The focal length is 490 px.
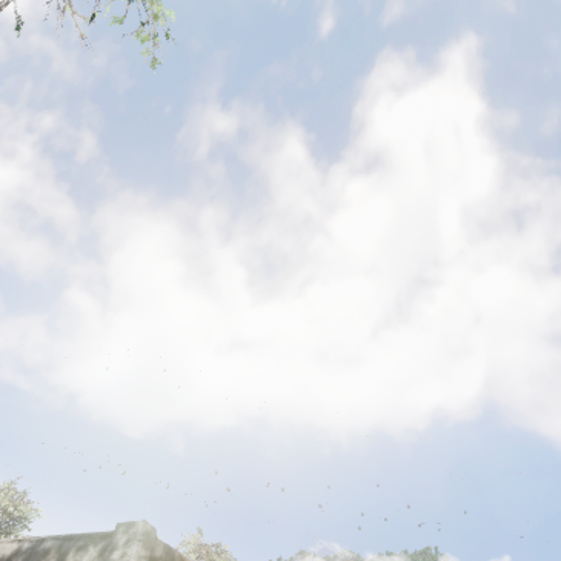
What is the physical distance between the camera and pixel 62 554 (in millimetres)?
4886

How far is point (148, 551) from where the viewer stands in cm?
443

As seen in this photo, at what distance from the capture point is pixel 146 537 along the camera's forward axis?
14.7 feet

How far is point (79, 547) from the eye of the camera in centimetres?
481
